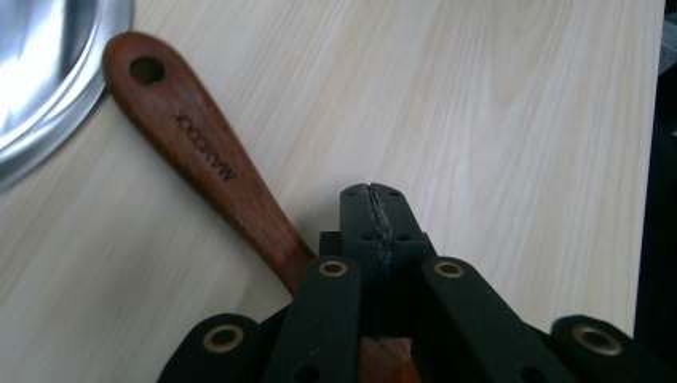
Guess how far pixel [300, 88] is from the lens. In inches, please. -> 4.8 in.
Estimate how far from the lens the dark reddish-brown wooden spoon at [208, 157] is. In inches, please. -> 3.8 in.
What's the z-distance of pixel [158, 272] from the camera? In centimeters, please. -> 10.0 cm.
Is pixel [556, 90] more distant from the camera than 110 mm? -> Yes.
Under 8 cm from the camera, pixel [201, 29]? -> No.
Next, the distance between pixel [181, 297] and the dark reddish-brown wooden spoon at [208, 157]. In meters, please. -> 0.041 m.
